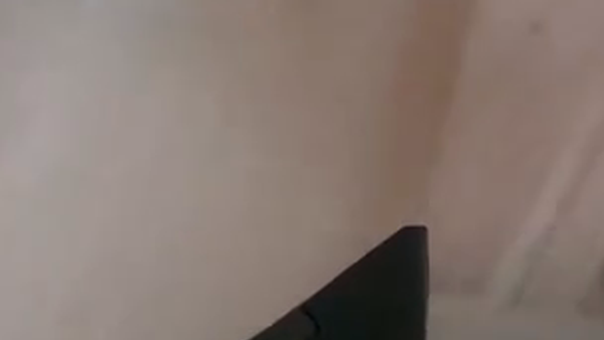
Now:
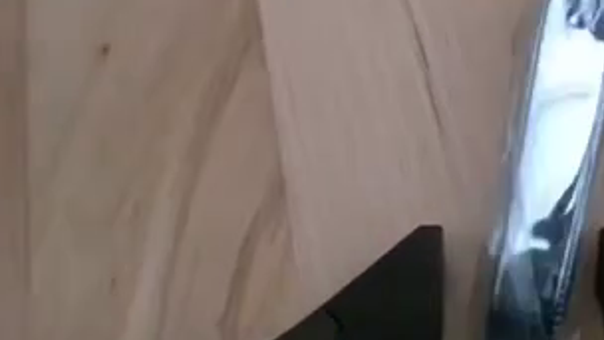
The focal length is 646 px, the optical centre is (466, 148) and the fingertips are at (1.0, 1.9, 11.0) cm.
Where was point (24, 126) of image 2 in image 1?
[455, 66]
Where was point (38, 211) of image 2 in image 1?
[448, 143]
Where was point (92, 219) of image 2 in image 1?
[491, 166]
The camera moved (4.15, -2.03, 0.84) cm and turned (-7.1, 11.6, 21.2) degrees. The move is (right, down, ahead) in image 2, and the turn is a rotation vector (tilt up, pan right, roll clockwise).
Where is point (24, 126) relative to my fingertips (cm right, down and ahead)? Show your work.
Same point in image 1: (455, 66)
Lens distortion: small
Without the rotation = (455, 66) rotated by (7.1, -11.6, -21.2) degrees = (277, 16)
Shift in x = 277 - 24 = 253 px
Pixels from centre = 277 - 466 = -189 px
Depth = (focal length · move right - pixels from centre · move ahead) / shift = (646 · 4.15 - (-189) · 0.84) / 253 = (2680.9 - (-158.76)) / 253 = 2839.66 / 253 = 11.2 cm
Right of the camera = (x - centre x) · depth / focal length = (24 - 466) · 11.2 / 646 = -7.7 cm
Down from the camera = (y - centre y) · depth / focal length = (126 - 148) · 11.2 / 646 = -0.4 cm
From the fingertips = (right, down, depth) - fingertips = (-7.7, -0.4, 11.2) - (1.0, 1.9, 11.0) = (-8.7, -2.3, 0.2) cm
Between the fingers? no
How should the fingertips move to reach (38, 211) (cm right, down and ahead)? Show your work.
Same point in image 1: (448, 143)
Lens distortion: small
Without the rotation = (448, 143) rotated by (7.1, -11.6, -21.2) degrees = (301, 95)
Shift in x = 301 - 38 = 263 px
Pixels from centre = 301 - 466 = -165 px
Depth = (focal length · move right - pixels from centre · move ahead) / shift = (646 · 4.15 - (-165) · 0.84) / 263 = (2680.9 - (-138.6)) / 263 = 2819.5 / 263 = 10.7 cm
Right of the camera = (x - centre x) · depth / focal length = (38 - 466) · 10.7 / 646 = -7.1 cm
Down from the camera = (y - centre y) · depth / focal length = (211 - 148) · 10.7 / 646 = 1.0 cm
From the fingertips = (right, down, depth) - fingertips = (-7.1, 1.0, 10.7) - (1.0, 1.9, 11.0) = (-8.1, -0.9, -0.3) cm
Between the fingers? no
